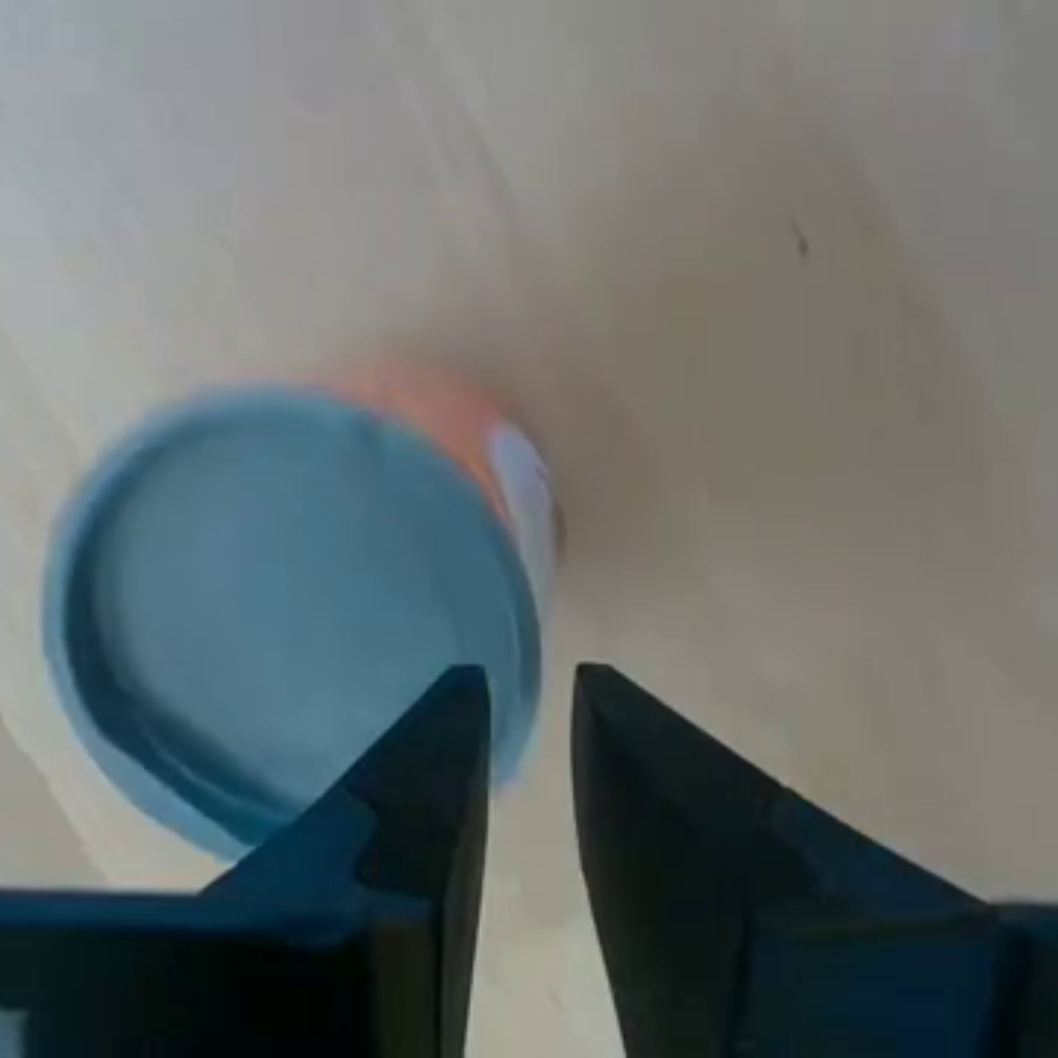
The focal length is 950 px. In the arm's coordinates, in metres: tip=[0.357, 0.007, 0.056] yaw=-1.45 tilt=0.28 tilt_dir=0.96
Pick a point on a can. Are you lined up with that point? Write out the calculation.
Can: pixel (283, 630)
Spot straight below the gripper: (567, 590)
Error right in the image ≈ -0.033 m
Error up in the image ≈ 0.005 m, ignoring height (the point only appears below the landing spot because of the viewpoint)
Image right, in the arm's axes = (cos(yaw), sin(yaw)) = (cos(-1.45), sin(-1.45)) = (0.121, -0.993)
Image up, in the arm's axes = (-sin(yaw), cos(yaw)) = (0.993, 0.121)
Move = error right * image right + error up * image up = -0.033 * (0.121, -0.993) + 0.005 * (0.993, 0.121) = (0.001, 0.033) m
New position = tip + move = (0.357, 0.007) + (0.001, 0.033) = (0.358, 0.040) m
Distance to move = sqrt(0.001^2 + 0.033^2) = 0.033 m
Lined up (within 0.02 m)? 0.033 >= 0.02, so no
